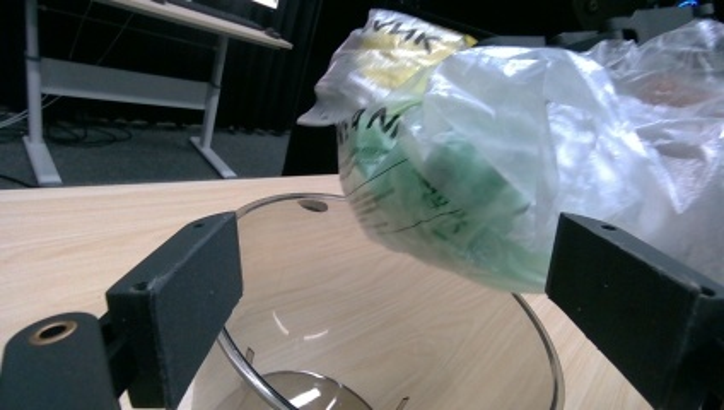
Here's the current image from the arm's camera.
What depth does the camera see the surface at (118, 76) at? I'd say 1.673 metres.
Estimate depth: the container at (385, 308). Maybe 0.257 metres.
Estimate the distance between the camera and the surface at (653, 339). The depth is 0.069 metres.
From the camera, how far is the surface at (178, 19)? Looks like 1.469 metres.
